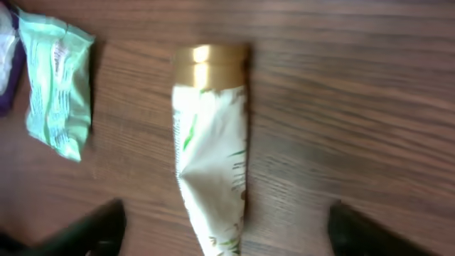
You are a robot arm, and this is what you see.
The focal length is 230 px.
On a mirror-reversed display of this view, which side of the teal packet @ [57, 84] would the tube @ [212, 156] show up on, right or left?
left
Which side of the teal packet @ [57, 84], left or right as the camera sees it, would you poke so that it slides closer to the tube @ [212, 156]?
left
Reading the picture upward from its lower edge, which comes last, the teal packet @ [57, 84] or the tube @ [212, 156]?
the teal packet
